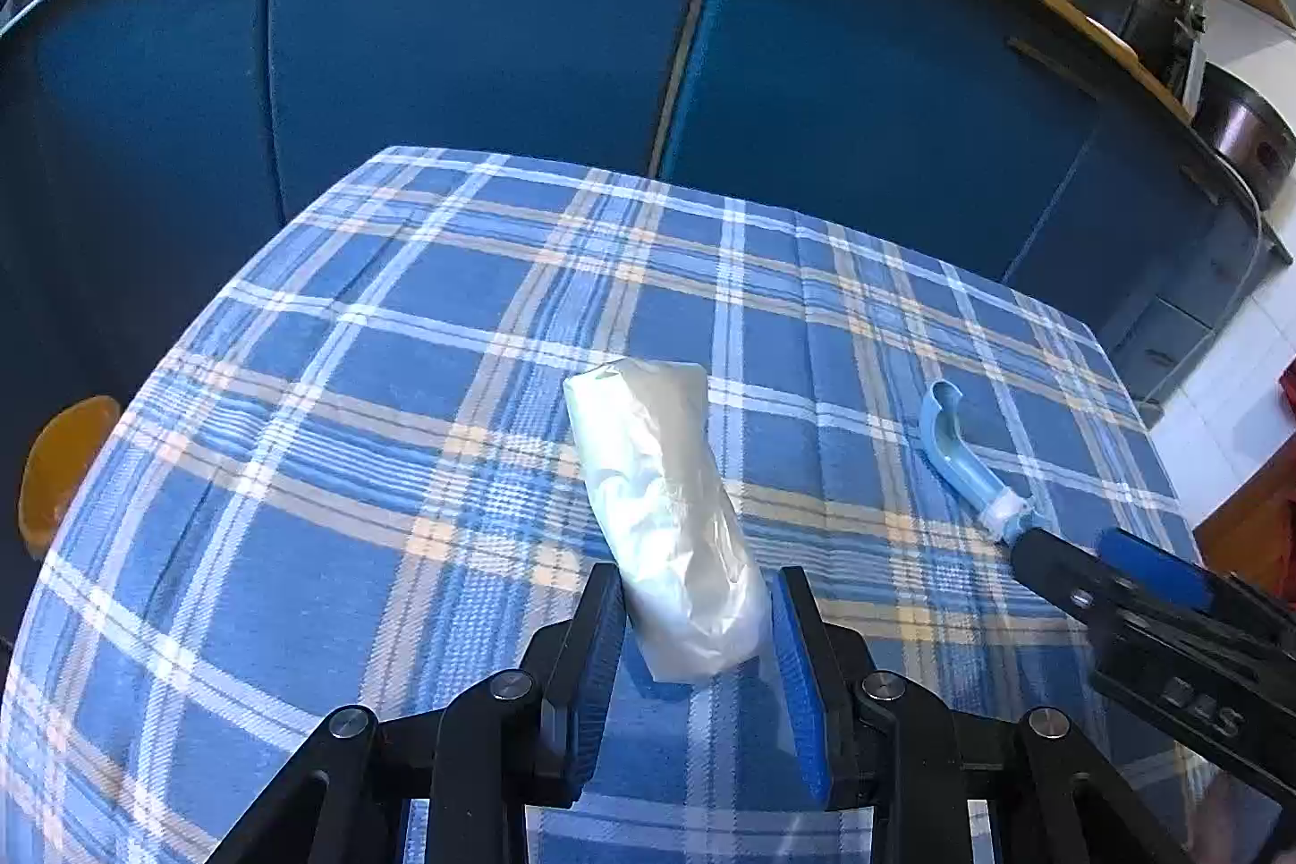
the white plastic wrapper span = 7.1 cm
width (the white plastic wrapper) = 2.9 cm
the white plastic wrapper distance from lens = 11.2 cm
